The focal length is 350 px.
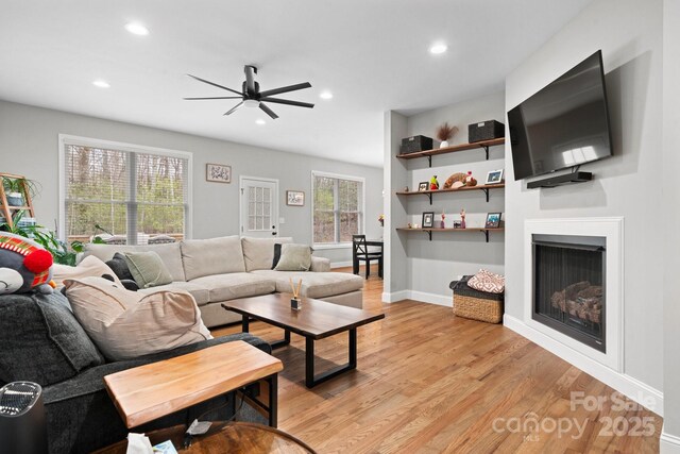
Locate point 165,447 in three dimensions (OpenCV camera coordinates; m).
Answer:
(-0.42, 0.53, 0.86)

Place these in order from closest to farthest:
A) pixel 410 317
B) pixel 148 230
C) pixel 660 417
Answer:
pixel 660 417, pixel 410 317, pixel 148 230

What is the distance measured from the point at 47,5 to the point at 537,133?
389 centimetres

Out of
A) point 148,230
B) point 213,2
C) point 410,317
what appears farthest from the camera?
point 148,230

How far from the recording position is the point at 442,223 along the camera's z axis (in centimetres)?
468

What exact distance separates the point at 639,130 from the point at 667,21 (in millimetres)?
680

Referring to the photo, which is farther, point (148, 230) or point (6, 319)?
point (148, 230)

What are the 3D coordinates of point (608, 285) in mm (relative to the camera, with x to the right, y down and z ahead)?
(1808, 394, 2387)

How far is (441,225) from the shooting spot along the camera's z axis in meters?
4.69

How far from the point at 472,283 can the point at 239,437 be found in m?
3.59

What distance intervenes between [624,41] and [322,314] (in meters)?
2.74

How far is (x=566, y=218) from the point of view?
2822mm

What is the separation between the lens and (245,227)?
273 inches

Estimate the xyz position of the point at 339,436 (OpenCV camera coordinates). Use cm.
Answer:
(0, 108, 183)

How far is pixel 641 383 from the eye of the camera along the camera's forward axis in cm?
215

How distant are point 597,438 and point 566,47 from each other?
2780 millimetres

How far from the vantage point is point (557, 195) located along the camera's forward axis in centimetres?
295

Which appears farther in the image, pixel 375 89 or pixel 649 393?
pixel 375 89

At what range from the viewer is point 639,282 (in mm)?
2176

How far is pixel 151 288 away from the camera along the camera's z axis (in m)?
3.54

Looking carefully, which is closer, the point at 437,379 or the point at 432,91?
the point at 437,379

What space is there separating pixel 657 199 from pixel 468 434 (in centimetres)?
172

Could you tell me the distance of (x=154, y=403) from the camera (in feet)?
3.00
